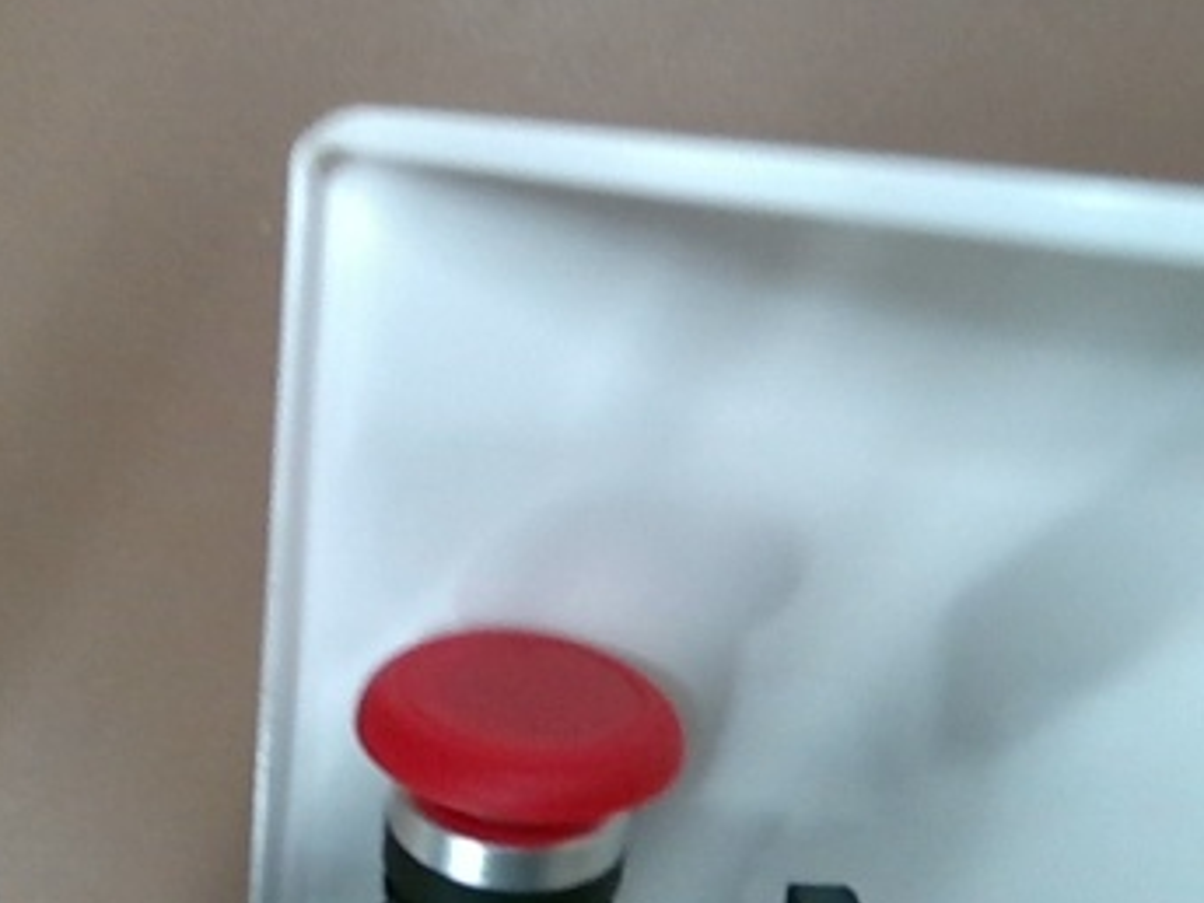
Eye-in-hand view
(1) Report the depth value at the button at (516, 729). (in cm) Roughly is fine.
Solution: 16 cm
